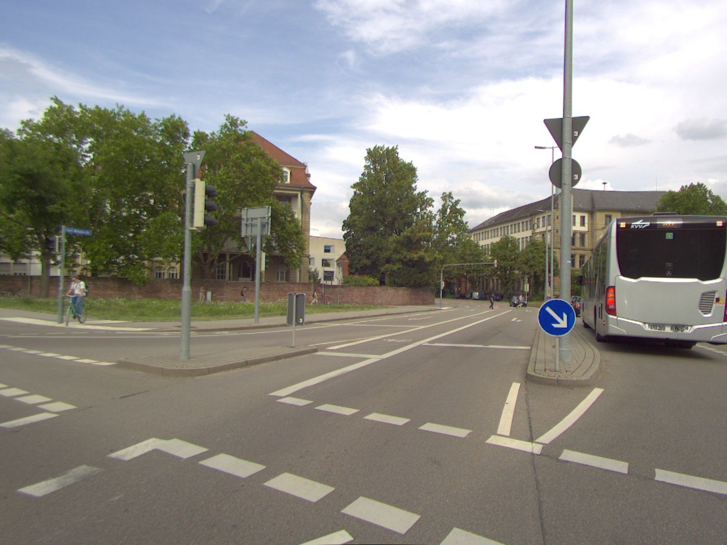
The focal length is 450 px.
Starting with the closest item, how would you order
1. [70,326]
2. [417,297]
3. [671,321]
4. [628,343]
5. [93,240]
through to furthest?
1. [671,321]
2. [628,343]
3. [70,326]
4. [93,240]
5. [417,297]

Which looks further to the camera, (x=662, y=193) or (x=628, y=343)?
(x=662, y=193)

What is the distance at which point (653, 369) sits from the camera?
7.75 m

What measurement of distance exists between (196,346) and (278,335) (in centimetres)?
313

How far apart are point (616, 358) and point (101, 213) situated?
5915 cm

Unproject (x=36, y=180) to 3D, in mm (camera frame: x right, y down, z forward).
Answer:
(-19357, -5275, 27099)

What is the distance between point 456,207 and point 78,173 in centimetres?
4498

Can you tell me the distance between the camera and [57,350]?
30.1 ft

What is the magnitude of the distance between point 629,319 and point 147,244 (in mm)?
45941

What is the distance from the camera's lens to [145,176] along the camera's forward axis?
4592 cm

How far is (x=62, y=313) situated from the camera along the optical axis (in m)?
18.6

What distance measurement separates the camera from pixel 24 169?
26.3 metres

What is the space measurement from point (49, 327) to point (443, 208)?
5494cm

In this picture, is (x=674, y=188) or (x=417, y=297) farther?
(x=674, y=188)

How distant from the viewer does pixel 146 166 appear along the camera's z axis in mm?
42490

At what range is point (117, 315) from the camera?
61.2 ft

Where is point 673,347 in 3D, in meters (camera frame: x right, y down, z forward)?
(8.02, 1.86, 11.34)

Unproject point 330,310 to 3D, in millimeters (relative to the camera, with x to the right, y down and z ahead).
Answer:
(-2065, 2350, 28375)

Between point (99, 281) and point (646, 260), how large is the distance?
161ft

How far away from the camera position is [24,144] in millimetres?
27242

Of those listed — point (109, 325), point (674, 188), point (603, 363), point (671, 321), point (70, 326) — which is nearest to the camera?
point (603, 363)

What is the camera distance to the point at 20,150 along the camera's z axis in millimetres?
26476

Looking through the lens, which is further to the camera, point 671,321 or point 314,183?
point 314,183
